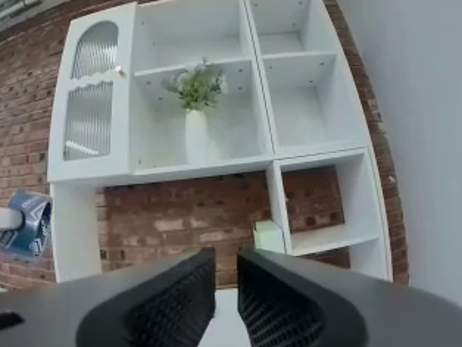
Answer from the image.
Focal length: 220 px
### Determine whether the plant at (199, 84) is narrower than 9cm.
Nope

### Depth estimate for the plant at (199, 84), please.
About 65.5cm

